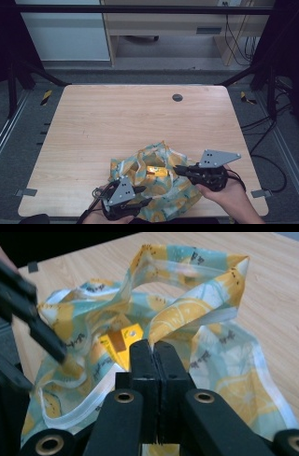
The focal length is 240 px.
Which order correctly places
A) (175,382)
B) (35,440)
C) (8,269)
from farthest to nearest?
(8,269)
(175,382)
(35,440)

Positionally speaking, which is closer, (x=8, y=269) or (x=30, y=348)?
(x=8, y=269)

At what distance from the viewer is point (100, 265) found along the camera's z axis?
0.50 meters

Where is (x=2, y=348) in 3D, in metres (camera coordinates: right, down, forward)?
(-0.761, 0.020, 1.160)

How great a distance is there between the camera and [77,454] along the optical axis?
0.06 m

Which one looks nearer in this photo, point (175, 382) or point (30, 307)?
point (175, 382)

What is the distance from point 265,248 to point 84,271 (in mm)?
384

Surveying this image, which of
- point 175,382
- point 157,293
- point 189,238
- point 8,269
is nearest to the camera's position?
point 175,382

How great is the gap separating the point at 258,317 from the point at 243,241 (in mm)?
266

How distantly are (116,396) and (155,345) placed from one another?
0.04 m

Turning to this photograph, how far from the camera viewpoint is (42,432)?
57mm

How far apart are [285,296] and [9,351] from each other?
47.18 inches

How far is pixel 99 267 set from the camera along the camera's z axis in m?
0.49

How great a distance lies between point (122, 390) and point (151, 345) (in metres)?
0.04

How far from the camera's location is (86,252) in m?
0.54

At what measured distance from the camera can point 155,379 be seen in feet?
0.26

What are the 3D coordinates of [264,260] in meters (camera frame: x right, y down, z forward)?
(0.224, -0.163, 0.481)

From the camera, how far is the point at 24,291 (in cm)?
18.5

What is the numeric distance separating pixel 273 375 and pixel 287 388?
0.070 ft

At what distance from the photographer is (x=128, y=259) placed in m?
0.51

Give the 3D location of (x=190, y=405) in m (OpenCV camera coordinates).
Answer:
(0.011, 0.017, 0.068)

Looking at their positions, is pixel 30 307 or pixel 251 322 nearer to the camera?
pixel 30 307

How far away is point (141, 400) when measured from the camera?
7.0cm
